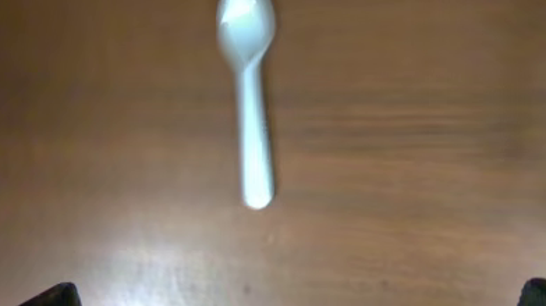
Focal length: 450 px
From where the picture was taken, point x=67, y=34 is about 0.367 meters away.
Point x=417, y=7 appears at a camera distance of 0.288 meters.
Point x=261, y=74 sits 0.329 meters from the camera.
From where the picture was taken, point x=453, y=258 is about 0.317 meters away.
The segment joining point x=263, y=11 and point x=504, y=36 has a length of 0.161 meters.
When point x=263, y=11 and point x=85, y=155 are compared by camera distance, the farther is point x=85, y=155.
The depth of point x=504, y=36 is 0.276 meters.
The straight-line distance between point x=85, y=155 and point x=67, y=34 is 0.098 meters.
